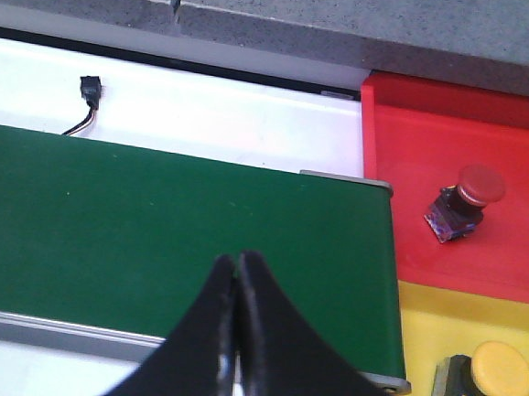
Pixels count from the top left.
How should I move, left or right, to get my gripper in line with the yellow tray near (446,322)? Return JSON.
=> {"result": "right"}
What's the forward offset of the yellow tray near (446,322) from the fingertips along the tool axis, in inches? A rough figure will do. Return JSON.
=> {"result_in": 8}
